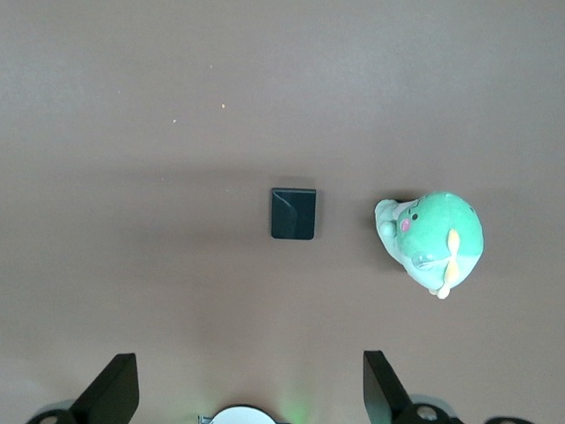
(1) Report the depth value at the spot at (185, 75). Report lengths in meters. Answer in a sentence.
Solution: Measured from the camera, the spot at (185, 75) is 0.596 m away.
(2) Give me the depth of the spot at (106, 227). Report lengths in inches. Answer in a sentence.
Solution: The distance from the camera to the spot at (106, 227) is 26.3 in.
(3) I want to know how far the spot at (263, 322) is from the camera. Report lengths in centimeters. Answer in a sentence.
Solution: The spot at (263, 322) appears at a camera distance of 69.4 cm.
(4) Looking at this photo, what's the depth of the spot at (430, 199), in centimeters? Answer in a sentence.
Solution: The estimated depth of the spot at (430, 199) from the camera is 47.1 cm.
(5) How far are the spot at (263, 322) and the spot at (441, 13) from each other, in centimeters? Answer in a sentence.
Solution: The segment joining the spot at (263, 322) and the spot at (441, 13) has a length of 56.8 cm.
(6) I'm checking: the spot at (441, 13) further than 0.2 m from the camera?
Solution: Yes.
